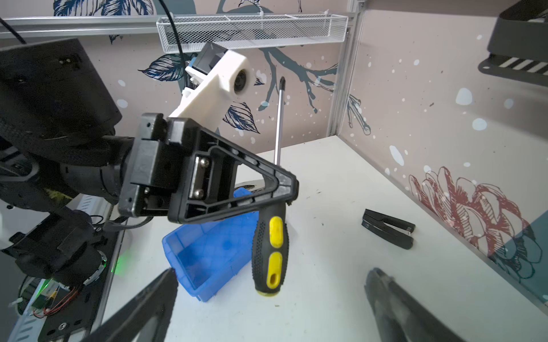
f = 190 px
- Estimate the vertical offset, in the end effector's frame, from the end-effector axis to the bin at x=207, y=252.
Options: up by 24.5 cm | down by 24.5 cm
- down by 24.5 cm
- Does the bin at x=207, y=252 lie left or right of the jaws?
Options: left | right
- left
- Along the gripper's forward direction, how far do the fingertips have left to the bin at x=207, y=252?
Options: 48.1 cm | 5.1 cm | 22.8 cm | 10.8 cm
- 22.8 cm
